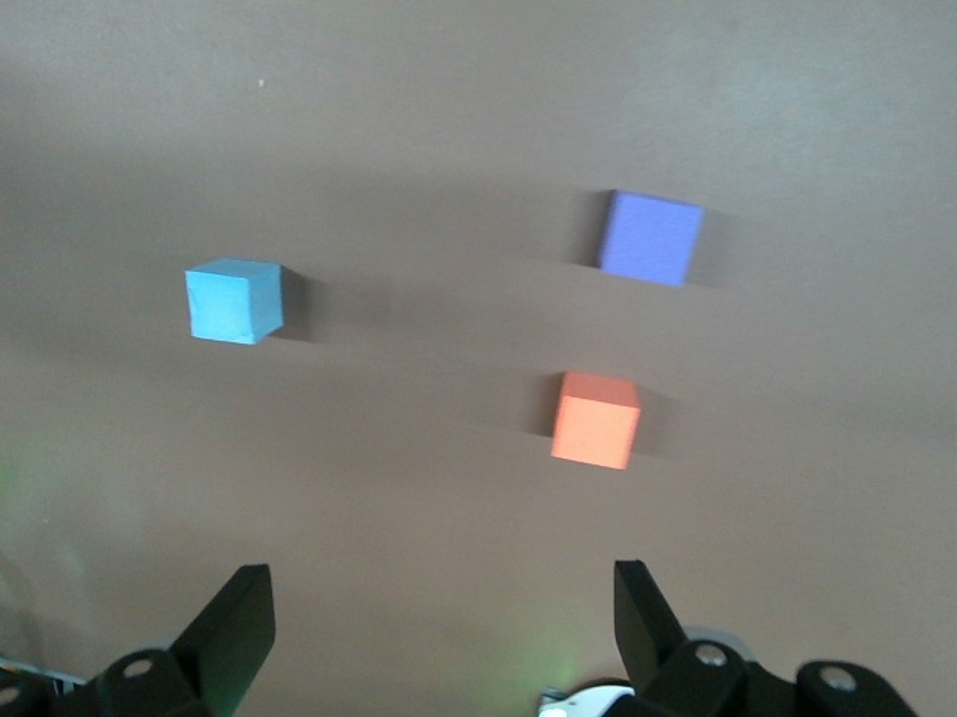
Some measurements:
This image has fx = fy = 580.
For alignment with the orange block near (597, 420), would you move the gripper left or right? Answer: I'd say right.
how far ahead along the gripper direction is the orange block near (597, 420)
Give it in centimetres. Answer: Something like 32.6 centimetres.
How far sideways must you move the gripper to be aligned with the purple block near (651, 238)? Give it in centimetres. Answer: 13.9 centimetres to the right, approximately.
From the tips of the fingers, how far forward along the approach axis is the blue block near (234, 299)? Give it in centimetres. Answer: 34.6 centimetres more.
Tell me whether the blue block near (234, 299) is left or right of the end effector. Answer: The answer is left.
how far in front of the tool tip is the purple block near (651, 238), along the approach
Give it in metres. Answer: Approx. 0.279 metres.
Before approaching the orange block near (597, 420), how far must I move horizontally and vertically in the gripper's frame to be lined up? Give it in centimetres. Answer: It's 11.2 centimetres to the right and 2.9 centimetres down.
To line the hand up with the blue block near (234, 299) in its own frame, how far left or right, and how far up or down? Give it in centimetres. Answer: The sideways and vertical offset from the gripper's axis to the blue block near (234, 299) is 20.0 centimetres to the left and 7.3 centimetres up.
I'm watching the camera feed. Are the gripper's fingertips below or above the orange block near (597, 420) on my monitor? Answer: In the picture, the gripper's fingertips are below the orange block near (597, 420).
